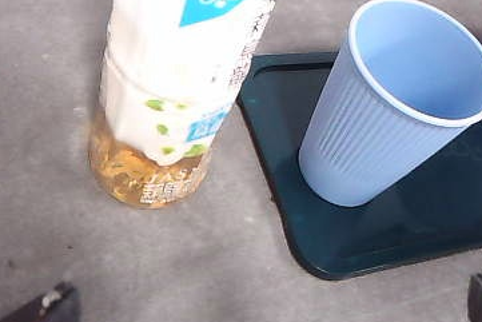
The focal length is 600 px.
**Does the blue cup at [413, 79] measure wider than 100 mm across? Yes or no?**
no

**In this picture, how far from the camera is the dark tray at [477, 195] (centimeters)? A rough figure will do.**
Around 41 cm.

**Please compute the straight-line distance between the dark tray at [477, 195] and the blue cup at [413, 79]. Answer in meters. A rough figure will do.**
Best guess: 0.11 m.

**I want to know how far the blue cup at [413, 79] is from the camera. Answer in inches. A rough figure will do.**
14 in, roughly.

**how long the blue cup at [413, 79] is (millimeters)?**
I make the blue cup at [413, 79] about 116 mm.

